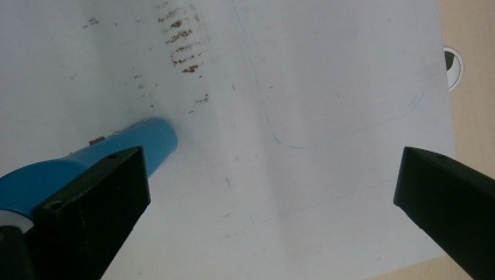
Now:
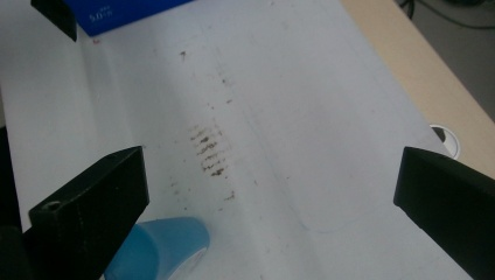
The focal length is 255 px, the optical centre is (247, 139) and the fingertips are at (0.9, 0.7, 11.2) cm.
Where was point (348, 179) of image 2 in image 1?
[335, 97]
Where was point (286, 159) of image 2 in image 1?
[272, 65]
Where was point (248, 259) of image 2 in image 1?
[216, 163]
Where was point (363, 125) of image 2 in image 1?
[372, 37]
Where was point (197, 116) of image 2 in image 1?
out of view
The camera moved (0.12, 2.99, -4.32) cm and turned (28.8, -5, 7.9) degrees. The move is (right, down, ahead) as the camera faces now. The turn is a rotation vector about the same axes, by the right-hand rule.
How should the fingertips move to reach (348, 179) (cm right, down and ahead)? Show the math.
Same point in image 1: (335, 97)
Lens distortion: small
With the camera's turn undone = (335, 97) rotated by (-28.8, 5, -7.9) degrees = (367, 215)
Disparity in y = 215 - 179 = 36 px
Pixels from centre = 215 - 139 = 76 px
Depth = (focal length × move down - pixels from centre × move ahead) / disparity = (255 × 2.99 - 76 × (-4.32)) / 36 = (762.45 - (-328.32)) / 36 = 1090.77 / 36 = 30.3 cm
Right of the camera = (x - centre x) × depth / focal length = (348 - 247) × 30.3 / 255 = 12.0 cm
Down from the camera = (y - centre y) × depth / focal length = (179 - 139) × 30.3 / 255 = 4.8 cm
From the fingertips = (right, down, depth) - fingertips = (12.0, 4.8, 30.3) - (0.9, 0.7, 11.2) = (11.1, 4.1, 19.1) cm
Is that point where the fingertips would close? no
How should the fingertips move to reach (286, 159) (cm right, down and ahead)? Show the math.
Same point in image 1: (272, 65)
Lens distortion: small
With the camera's turn undone = (272, 65) rotated by (-28.8, 5, -7.9) degrees = (293, 191)
Disparity in y = 191 - 159 = 32 px
Pixels from centre = 191 - 139 = 52 px
Depth = (focal length × move down - pixels from centre × move ahead) / disparity = (255 × 2.99 - 52 × (-4.32)) / 32 = (762.45 - (-224.64)) / 32 = 987.09 / 32 = 30.8 cm
Right of the camera = (x - centre x) × depth / focal length = (286 - 247) × 30.8 / 255 = 4.7 cm
Down from the camera = (y - centre y) × depth / focal length = (159 - 139) × 30.8 / 255 = 2.4 cm
From the fingertips = (right, down, depth) - fingertips = (4.7, 2.4, 30.8) - (0.9, 0.7, 11.2) = (3.8, 1.7, 19.6) cm
Is that point where the fingertips would close? no
